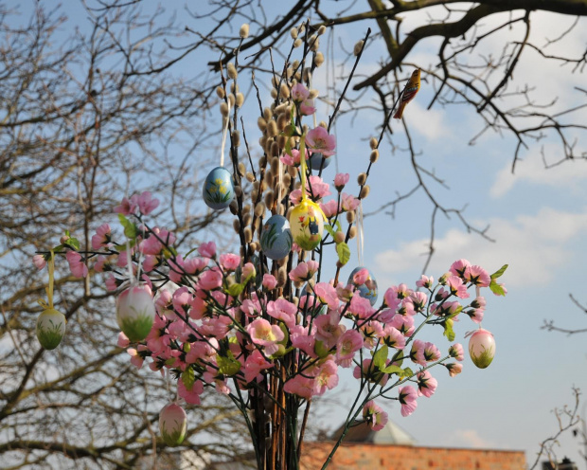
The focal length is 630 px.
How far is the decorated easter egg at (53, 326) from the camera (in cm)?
108.5
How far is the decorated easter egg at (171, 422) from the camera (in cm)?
107.4
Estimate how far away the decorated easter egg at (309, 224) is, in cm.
93.3
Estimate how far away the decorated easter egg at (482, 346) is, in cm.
114.1
